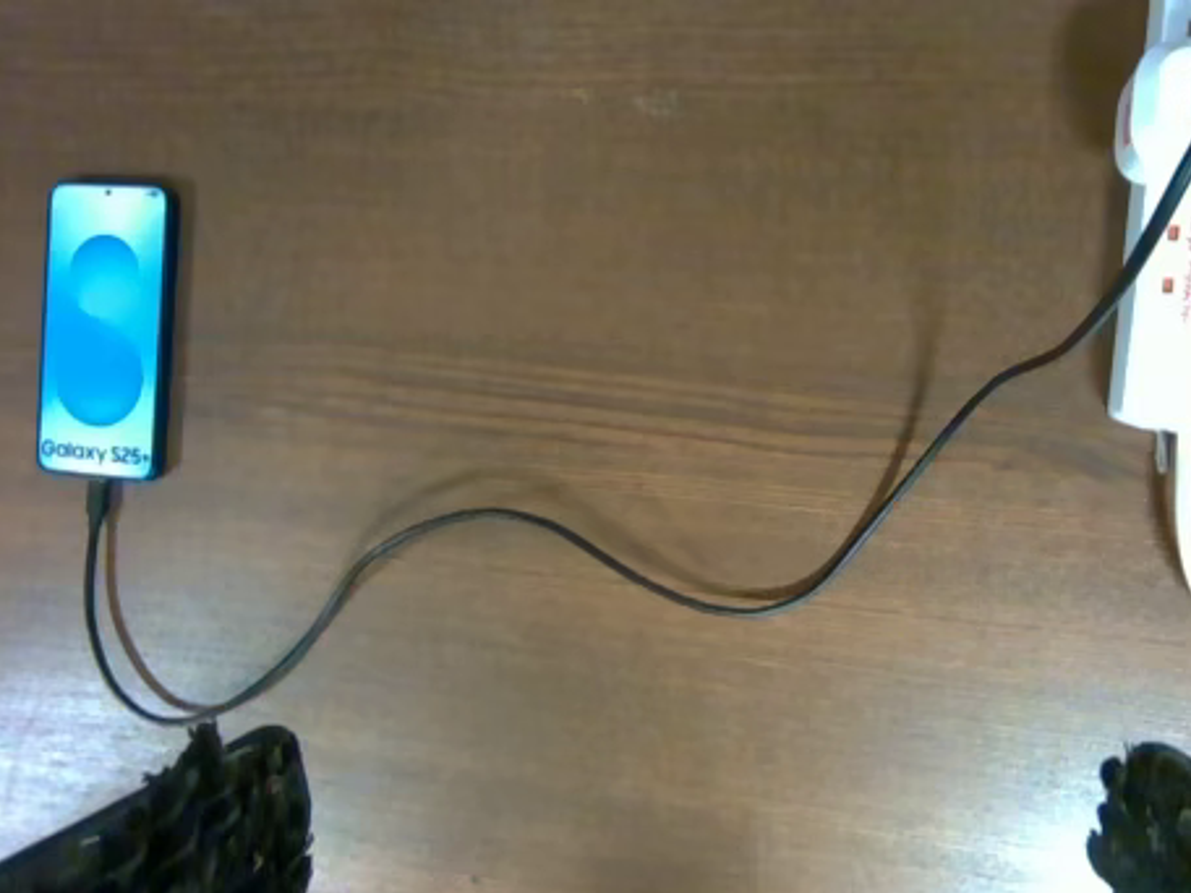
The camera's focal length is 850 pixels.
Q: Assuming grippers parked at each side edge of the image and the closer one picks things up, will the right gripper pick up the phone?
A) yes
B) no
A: B)
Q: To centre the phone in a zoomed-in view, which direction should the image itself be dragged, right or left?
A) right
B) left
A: A)
